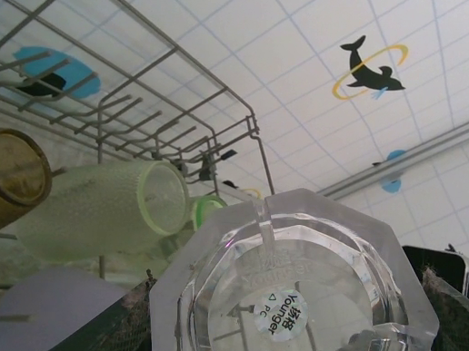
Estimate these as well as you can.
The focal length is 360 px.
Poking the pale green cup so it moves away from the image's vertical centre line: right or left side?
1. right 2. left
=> 1
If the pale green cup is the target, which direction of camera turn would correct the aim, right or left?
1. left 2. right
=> 1
